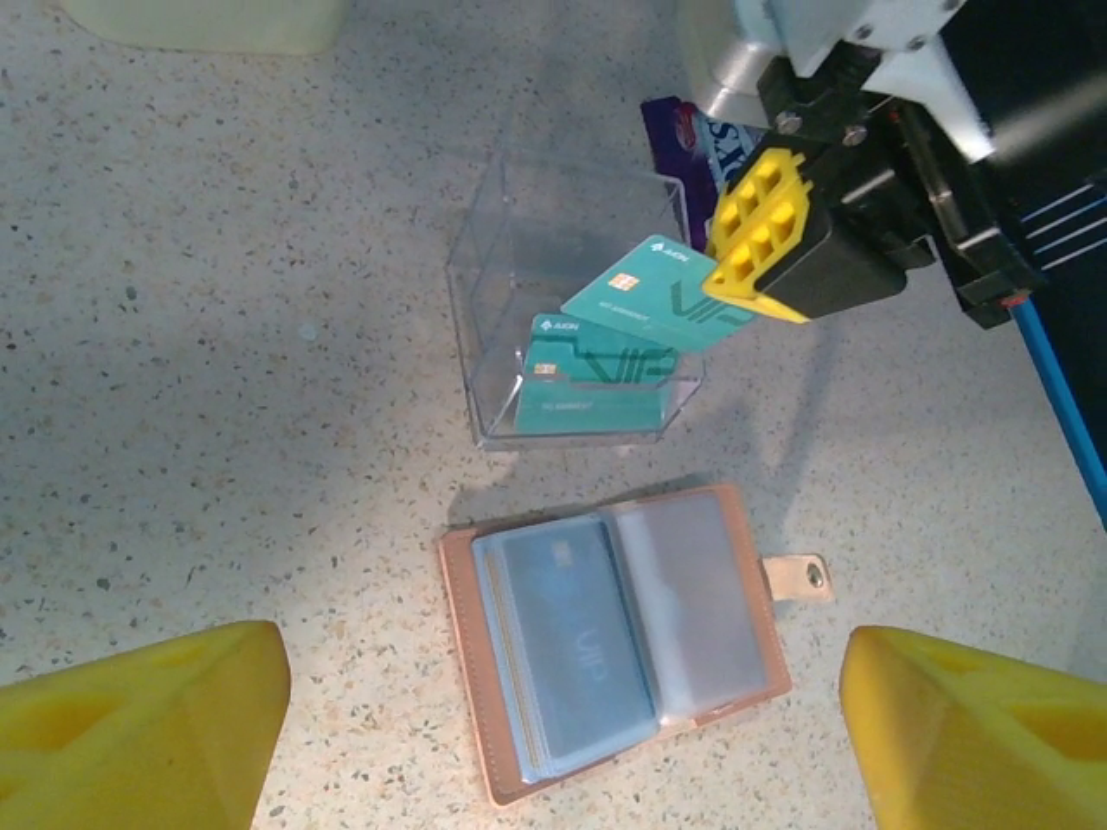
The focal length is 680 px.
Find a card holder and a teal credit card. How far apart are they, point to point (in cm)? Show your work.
Card holder: at (713, 661), depth ≈ 30.6 cm
Teal credit card: at (606, 388), depth ≈ 31.2 cm
Offset across the image ≈ 13.4 cm
Depth offset = 31.2 - 30.6 = 0.6 cm
Straight-line distance = sqrt(offset across the image^2 + depth offset^2) = sqrt(13.4^2 + 0.6^2) = 13.4 cm
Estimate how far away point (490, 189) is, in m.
0.346
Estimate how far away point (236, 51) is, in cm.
30.3
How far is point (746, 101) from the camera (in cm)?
16.7
